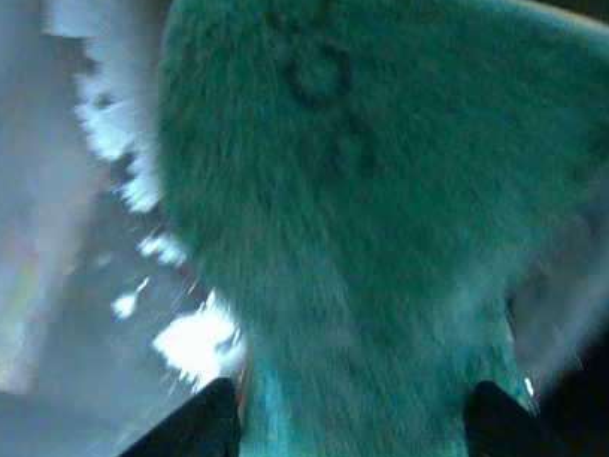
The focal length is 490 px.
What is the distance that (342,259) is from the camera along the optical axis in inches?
2.83

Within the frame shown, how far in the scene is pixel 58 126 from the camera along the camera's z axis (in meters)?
0.091

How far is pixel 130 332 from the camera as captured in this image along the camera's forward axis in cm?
11.2

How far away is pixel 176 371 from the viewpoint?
0.384 ft

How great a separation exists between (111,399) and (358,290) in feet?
0.262

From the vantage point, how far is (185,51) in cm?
6.8

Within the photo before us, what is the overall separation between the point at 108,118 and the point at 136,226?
0.021 metres

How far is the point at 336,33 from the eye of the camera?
6.2 centimetres

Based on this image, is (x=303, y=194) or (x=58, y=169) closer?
(x=303, y=194)

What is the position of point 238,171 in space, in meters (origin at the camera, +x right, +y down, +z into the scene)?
(-0.009, -0.008, 0.070)

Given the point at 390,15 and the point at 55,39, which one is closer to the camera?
the point at 390,15

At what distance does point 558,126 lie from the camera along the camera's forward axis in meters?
0.063

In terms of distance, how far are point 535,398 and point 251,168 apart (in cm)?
10.2

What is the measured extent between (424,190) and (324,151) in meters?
0.015

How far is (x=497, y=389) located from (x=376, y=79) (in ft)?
0.190

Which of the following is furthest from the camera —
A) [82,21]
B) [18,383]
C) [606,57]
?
[18,383]

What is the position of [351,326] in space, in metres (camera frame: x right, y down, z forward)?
(0.008, 0.015, 0.076)

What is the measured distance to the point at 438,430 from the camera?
86mm

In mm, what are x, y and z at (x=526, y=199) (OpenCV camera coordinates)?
(32, -4, 68)

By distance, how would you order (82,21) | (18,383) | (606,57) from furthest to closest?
(18,383)
(82,21)
(606,57)

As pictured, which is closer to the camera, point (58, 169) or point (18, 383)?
point (58, 169)

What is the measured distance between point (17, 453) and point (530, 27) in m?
0.151

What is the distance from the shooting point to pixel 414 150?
0.215 feet
